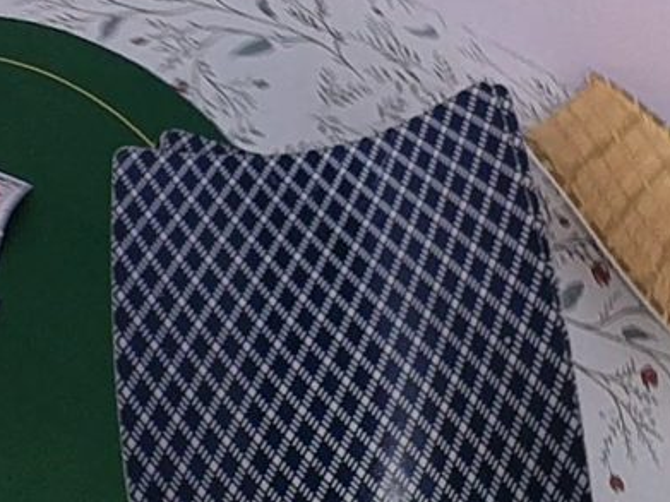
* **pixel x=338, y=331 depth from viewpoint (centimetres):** 7.4
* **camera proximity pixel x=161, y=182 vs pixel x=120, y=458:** pixel x=161, y=182
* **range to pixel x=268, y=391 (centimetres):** 7.1
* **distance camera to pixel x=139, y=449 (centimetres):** 6.7
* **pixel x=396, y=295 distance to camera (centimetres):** 7.6
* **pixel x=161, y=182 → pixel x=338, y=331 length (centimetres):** 3.2
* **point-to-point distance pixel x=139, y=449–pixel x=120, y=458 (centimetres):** 18.8
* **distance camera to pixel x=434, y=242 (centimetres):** 7.8
